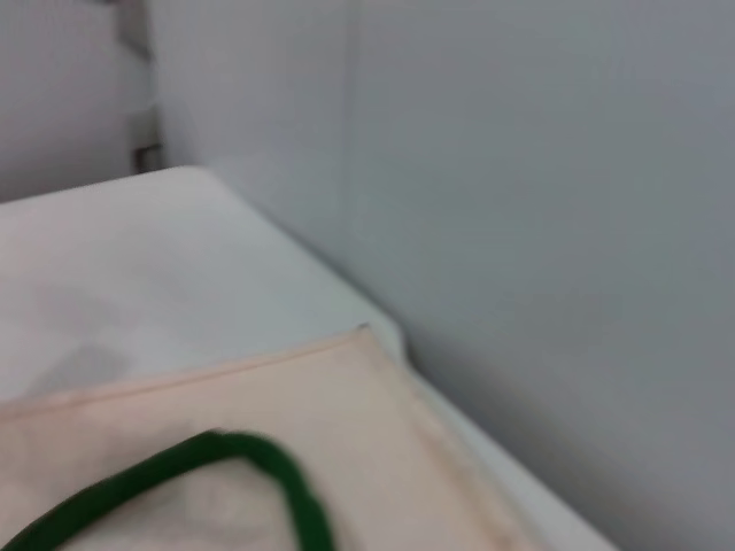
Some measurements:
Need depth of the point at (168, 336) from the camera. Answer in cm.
~49.3 centimeters
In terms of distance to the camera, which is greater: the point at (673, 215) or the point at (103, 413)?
The point at (103, 413)
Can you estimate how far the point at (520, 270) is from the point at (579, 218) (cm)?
~5.5 centimeters
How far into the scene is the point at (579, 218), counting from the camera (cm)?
~35.0 centimeters
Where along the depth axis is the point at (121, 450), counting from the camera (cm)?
~39.1 centimeters
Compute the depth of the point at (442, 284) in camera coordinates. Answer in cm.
~45.8 centimeters
